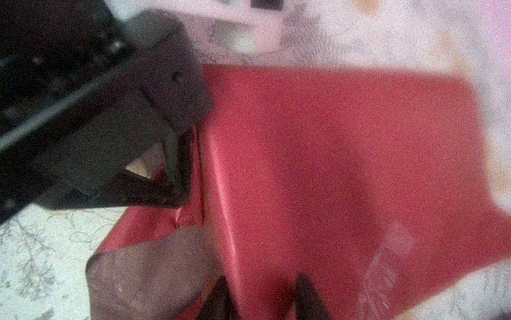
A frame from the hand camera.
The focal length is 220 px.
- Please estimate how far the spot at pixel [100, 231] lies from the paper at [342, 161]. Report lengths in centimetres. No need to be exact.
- Roughly 15 centimetres
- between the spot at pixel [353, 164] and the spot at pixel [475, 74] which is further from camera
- The spot at pixel [475, 74]
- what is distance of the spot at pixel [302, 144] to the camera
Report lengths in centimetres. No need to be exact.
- Roughly 10 centimetres
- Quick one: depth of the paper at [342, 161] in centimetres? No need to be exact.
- Roughly 11 centimetres
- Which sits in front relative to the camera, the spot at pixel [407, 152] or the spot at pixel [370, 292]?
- The spot at pixel [370, 292]
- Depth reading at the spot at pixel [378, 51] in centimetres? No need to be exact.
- Roughly 25 centimetres
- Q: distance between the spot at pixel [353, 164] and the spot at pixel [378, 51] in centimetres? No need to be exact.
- Roughly 20 centimetres
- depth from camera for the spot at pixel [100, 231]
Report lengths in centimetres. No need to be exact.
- Roughly 14 centimetres
